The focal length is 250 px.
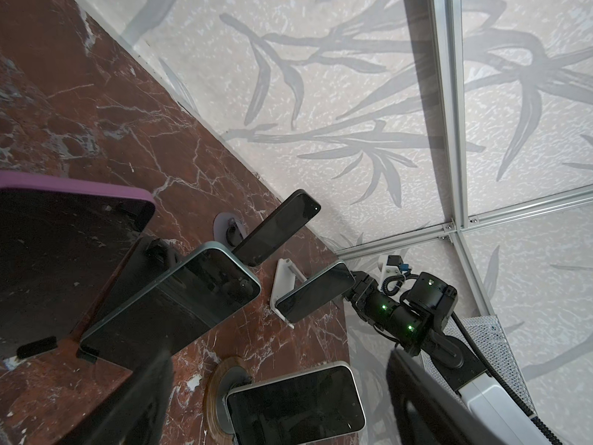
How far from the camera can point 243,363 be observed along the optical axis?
368 millimetres

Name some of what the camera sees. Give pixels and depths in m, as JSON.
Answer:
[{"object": "purple-cased phone", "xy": [40, 270], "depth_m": 0.115}]

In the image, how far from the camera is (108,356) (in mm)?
208

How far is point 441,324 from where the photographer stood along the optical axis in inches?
17.33

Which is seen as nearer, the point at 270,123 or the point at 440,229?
the point at 270,123

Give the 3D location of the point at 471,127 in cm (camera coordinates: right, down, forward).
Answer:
(35.1, -17.8, 52.7)

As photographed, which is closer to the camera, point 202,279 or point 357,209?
point 202,279

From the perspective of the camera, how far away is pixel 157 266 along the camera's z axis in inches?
11.30

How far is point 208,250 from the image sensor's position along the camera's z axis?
0.18 metres

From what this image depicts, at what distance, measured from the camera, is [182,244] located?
334mm

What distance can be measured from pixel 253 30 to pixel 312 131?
0.20 m

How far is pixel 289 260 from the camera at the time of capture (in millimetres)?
538

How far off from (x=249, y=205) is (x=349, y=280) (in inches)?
9.27

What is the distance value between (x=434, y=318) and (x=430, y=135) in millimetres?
338

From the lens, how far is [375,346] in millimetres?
782

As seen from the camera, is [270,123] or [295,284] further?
[295,284]

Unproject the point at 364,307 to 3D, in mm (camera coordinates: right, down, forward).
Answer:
(138, 165, 529)

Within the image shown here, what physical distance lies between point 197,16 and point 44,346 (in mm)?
400
